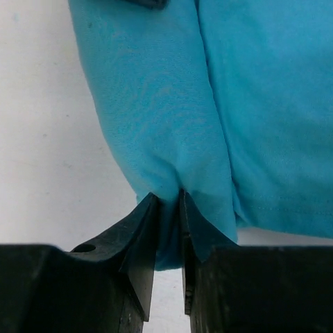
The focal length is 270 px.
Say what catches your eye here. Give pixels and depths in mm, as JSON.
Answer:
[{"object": "white table", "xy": [13, 138], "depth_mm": 233}, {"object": "teal t-shirt", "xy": [271, 97], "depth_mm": 138}]

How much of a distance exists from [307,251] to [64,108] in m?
0.20

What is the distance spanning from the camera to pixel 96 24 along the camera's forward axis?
0.14 m

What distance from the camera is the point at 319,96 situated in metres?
0.13

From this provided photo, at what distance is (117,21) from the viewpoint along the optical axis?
0.455 ft

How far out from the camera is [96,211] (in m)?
0.21

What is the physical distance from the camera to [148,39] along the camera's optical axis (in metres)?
0.14

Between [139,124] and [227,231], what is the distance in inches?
2.95

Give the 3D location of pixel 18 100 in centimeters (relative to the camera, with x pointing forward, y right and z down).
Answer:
(22.3, -11.9, -5.3)

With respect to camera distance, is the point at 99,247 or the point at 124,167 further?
the point at 124,167

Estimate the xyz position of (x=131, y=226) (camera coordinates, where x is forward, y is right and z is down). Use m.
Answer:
(0.096, -0.012, 0.021)

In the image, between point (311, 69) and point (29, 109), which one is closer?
point (311, 69)

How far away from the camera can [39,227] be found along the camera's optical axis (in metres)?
0.24

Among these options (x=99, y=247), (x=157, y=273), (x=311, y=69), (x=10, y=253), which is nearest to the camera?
(x=10, y=253)

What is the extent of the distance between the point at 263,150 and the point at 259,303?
124mm

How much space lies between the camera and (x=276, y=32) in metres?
0.13

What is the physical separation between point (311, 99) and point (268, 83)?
0.074 ft

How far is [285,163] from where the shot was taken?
140mm
